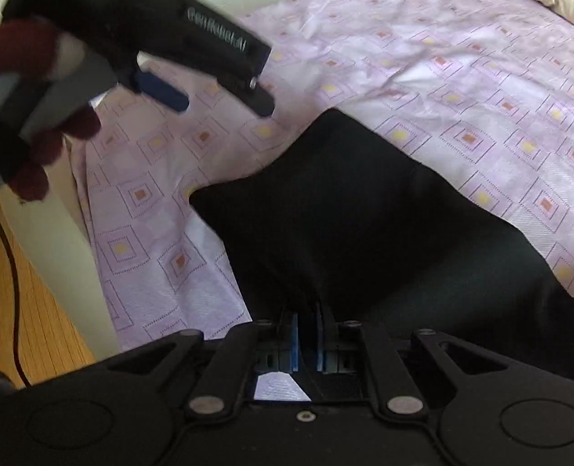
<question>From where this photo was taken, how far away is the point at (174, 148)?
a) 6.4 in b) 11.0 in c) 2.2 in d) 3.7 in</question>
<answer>b)</answer>
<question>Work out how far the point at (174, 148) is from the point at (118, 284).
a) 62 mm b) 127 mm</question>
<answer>b)</answer>
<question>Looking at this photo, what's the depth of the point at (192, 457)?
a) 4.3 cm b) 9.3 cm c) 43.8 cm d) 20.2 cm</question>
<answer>a)</answer>
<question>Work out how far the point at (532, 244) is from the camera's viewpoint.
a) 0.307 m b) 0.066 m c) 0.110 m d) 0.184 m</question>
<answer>d)</answer>
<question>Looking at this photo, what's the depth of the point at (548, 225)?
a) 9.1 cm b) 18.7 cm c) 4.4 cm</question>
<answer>b)</answer>
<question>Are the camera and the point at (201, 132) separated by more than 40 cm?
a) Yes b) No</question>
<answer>b)</answer>
